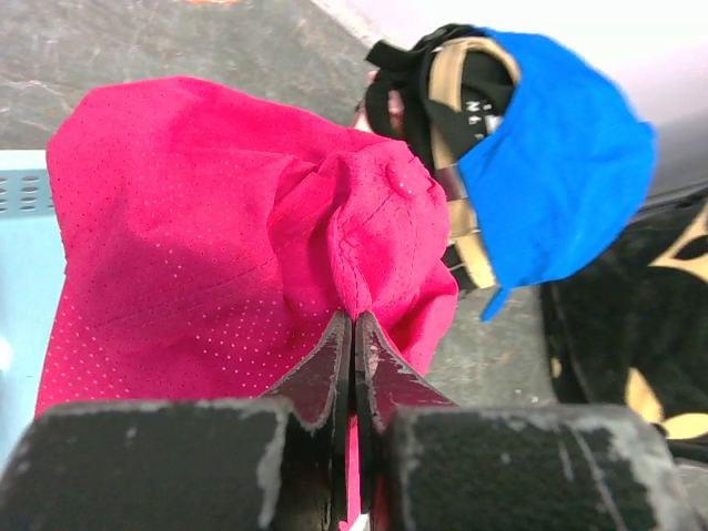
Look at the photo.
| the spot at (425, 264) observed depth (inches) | 7 |
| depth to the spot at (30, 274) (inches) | 11 |
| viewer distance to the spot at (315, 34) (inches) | 20 |
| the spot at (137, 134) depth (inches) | 6 |
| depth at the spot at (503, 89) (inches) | 10 |
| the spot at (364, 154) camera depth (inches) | 6 |
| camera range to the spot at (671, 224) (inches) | 24 |
